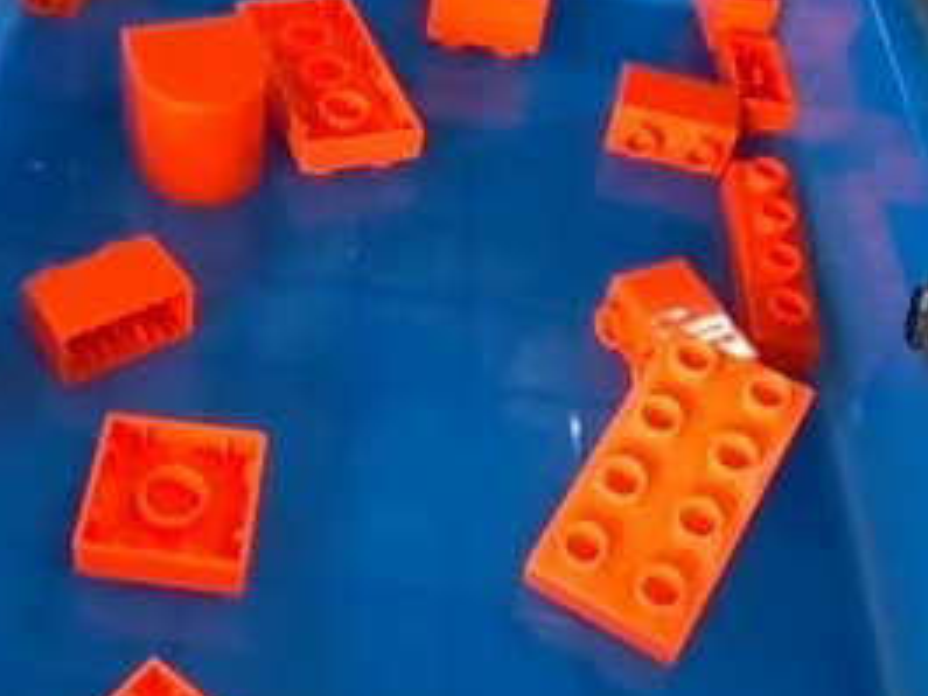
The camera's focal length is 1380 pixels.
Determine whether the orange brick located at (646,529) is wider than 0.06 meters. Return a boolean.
false
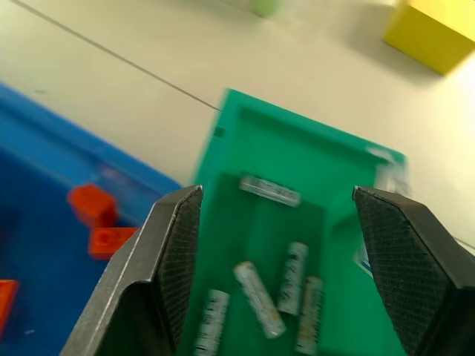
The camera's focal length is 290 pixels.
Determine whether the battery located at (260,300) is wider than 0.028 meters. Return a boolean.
false
